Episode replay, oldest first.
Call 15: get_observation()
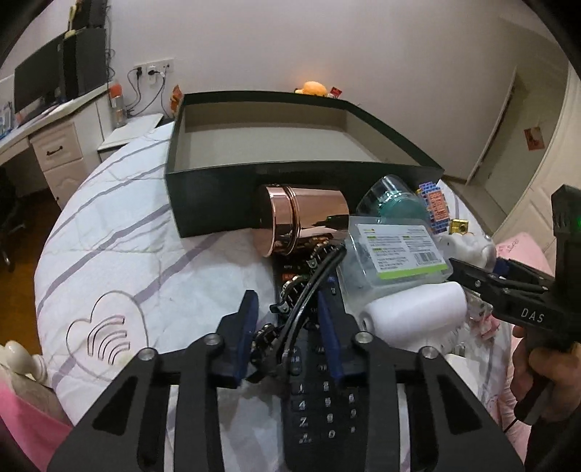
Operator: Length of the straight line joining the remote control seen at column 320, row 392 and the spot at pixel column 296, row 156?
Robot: About 0.249 m, straight-line.
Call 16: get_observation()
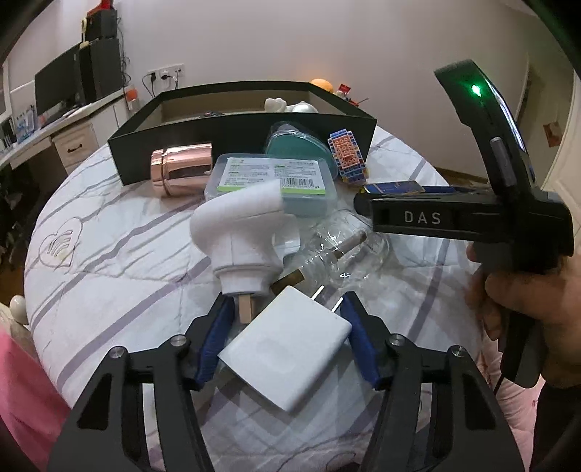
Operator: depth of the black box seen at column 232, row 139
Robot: The depth is 0.189 m.
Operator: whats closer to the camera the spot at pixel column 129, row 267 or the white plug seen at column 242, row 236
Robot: the white plug seen at column 242, row 236
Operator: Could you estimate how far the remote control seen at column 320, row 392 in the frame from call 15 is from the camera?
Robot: Somewhere near 0.087 m.
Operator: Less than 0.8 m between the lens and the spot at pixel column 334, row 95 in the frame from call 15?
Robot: No
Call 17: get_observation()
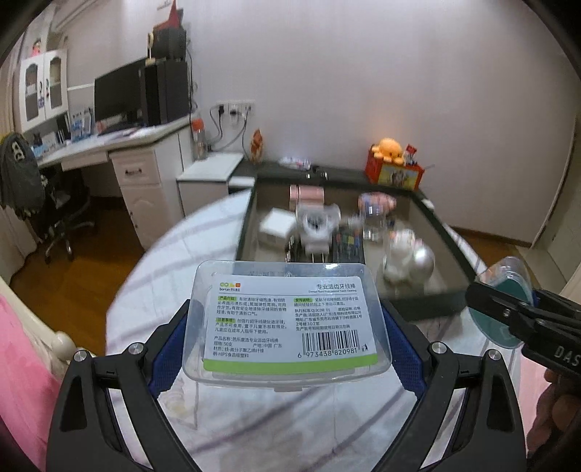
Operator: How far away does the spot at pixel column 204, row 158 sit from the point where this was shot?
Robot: About 1.287 m.
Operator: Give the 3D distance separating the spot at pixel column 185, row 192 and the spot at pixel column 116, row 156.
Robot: Close to 0.459 m.
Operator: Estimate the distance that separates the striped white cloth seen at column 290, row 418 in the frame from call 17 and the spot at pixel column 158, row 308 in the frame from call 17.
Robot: Looks like 0.169 m.
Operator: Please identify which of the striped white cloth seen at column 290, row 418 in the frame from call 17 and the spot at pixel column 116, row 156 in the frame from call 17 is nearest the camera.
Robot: I'd say the striped white cloth seen at column 290, row 418 in the frame from call 17.
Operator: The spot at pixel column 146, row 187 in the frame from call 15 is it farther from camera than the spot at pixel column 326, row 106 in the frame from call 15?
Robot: No
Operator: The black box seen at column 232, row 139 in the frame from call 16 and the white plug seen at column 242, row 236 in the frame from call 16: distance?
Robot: About 0.128 m apart.
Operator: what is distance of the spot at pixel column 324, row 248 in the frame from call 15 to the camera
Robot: Close to 0.135 m.
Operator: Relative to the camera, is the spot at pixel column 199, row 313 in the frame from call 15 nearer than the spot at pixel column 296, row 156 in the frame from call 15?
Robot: Yes
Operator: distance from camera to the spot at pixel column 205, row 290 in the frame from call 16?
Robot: It's about 0.120 m away.
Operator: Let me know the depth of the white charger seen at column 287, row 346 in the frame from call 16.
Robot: Looks like 0.086 m.
